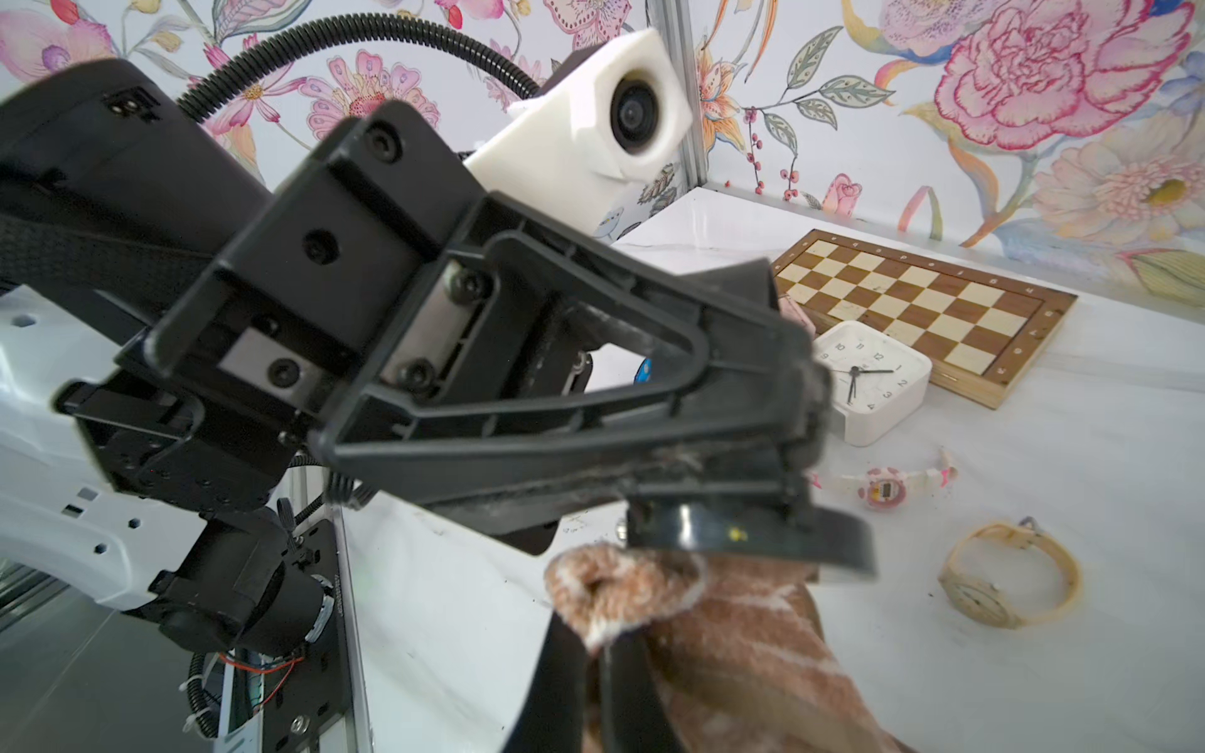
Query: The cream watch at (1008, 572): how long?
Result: close to 0.07 meters
